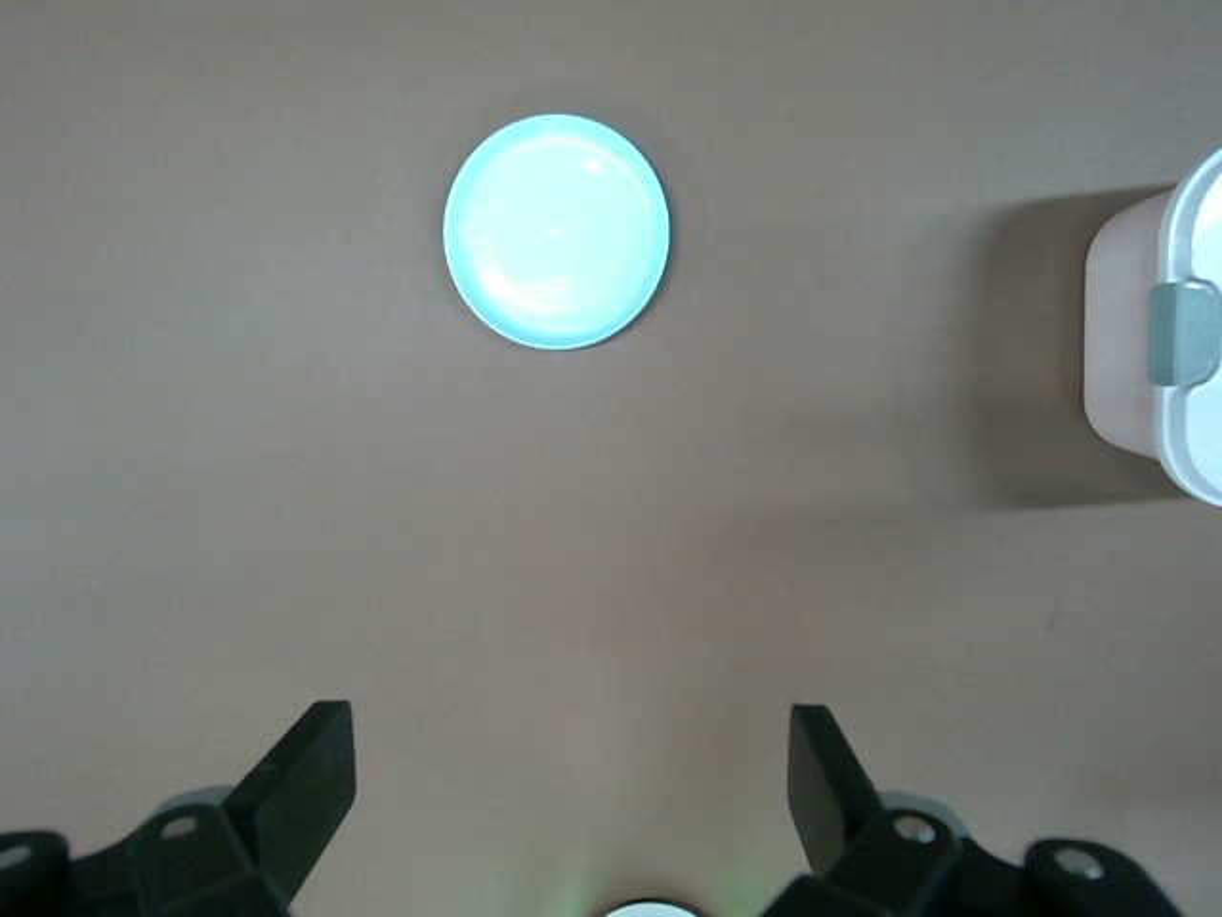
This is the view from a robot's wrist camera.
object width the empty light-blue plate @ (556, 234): 187 millimeters
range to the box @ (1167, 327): 466 millimeters
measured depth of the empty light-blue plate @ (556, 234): 613 millimeters
